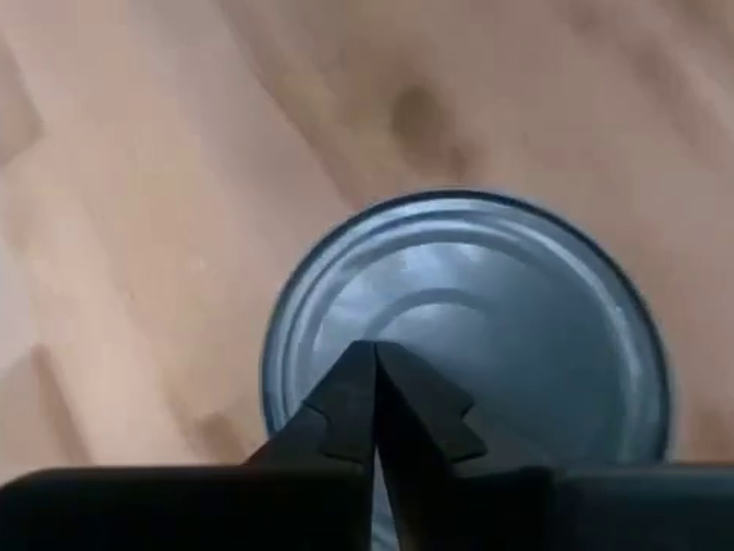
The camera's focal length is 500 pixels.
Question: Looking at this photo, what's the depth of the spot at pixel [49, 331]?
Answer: about 17.9 cm

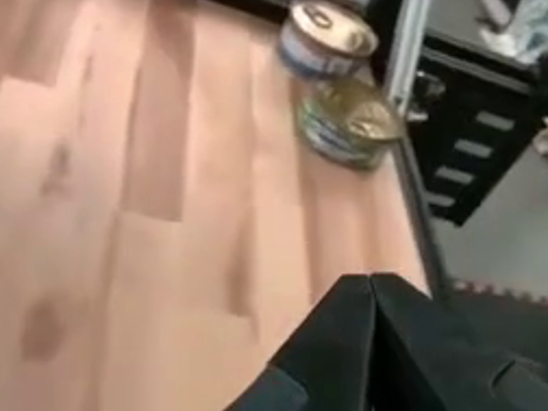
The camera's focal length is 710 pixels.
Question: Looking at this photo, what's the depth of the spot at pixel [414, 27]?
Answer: about 66.4 cm

